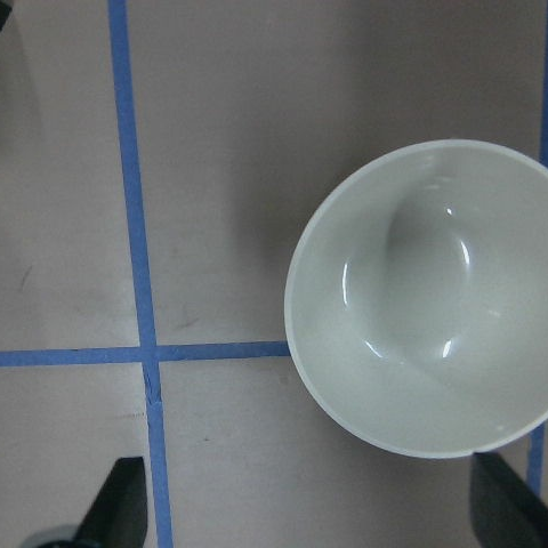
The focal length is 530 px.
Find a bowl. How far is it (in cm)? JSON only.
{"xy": [446, 284], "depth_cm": 31.6}
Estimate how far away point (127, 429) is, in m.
0.334
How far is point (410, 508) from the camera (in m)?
0.345
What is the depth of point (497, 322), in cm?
30.3
